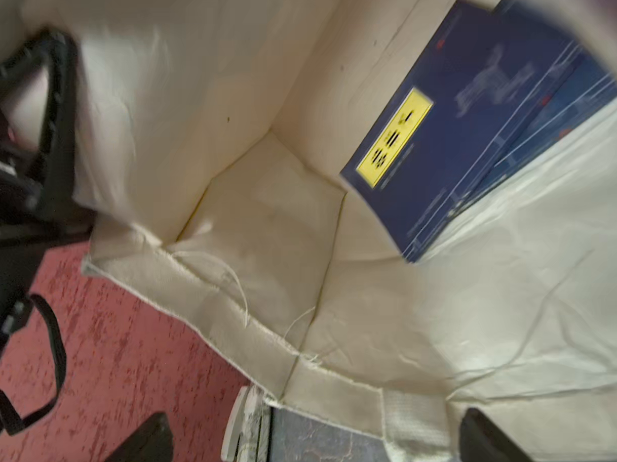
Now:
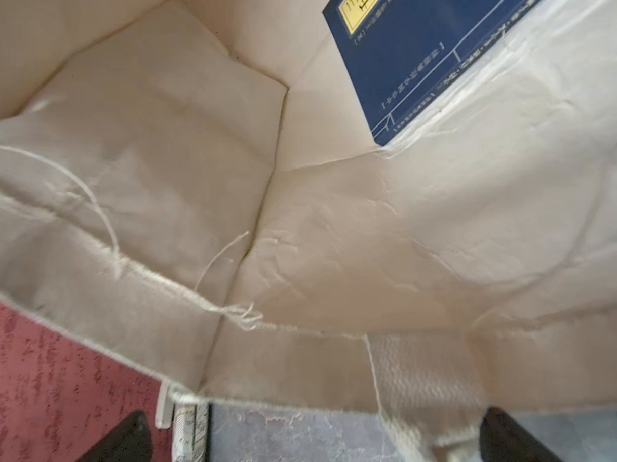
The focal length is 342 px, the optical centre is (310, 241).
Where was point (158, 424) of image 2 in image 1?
[223, 457]
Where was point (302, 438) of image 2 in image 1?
out of view
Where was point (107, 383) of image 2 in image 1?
[181, 417]
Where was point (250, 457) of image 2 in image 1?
out of view
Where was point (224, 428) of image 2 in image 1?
out of view
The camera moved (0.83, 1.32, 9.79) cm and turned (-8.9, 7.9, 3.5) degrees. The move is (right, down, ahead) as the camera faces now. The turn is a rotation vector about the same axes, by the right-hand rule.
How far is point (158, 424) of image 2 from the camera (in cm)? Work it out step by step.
Same point in image 1: (223, 457)
Lens distortion: small, but non-square pixels can throw off triangulation
Depth by eye ≈ 45.3 cm
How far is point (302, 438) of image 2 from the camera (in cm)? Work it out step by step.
Same point in image 1: out of view, so can't triangulate
Depth by eye ≈ 27.3 cm
